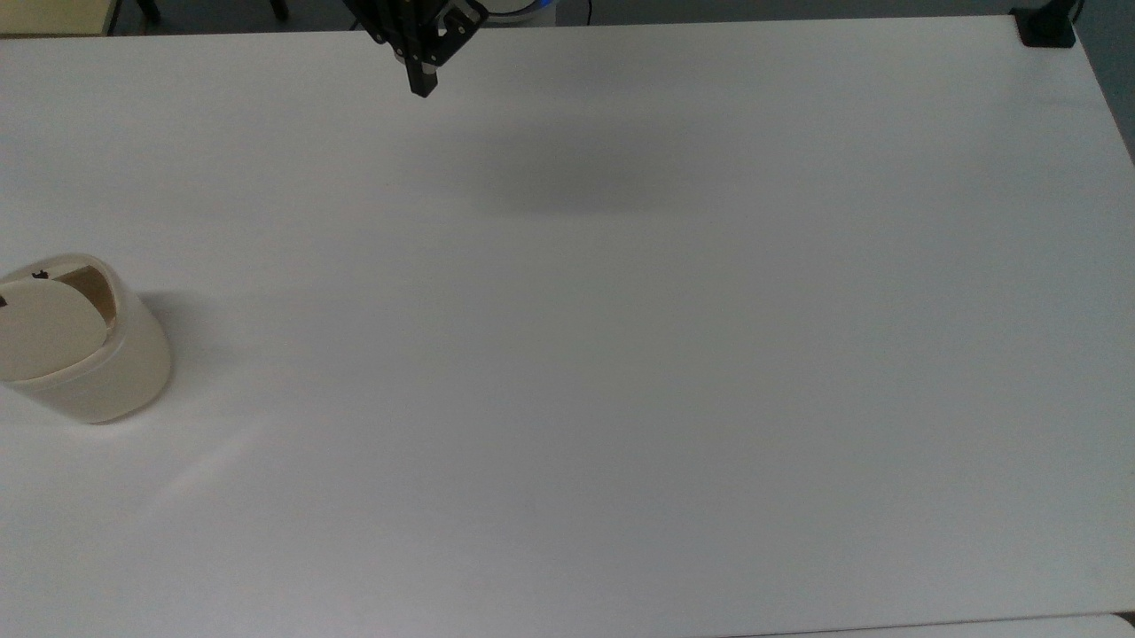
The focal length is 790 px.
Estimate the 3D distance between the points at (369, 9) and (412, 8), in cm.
6.1
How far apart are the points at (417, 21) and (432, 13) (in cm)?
1.6
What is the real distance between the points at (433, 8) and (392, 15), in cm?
4.1
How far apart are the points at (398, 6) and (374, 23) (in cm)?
5.0
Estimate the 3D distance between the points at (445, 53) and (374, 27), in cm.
6.5
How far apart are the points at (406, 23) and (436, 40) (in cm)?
3.5
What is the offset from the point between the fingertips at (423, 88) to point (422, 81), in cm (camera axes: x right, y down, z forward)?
0.2, -0.1, -1.8
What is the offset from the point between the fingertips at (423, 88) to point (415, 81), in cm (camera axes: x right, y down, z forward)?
-0.3, 0.1, -1.9
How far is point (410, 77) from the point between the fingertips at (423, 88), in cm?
2.1
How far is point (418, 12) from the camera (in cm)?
57.8
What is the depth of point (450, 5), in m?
0.567
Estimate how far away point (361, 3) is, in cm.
60.5
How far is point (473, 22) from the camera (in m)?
0.572
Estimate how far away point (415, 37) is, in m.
0.593
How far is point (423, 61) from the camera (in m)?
0.620
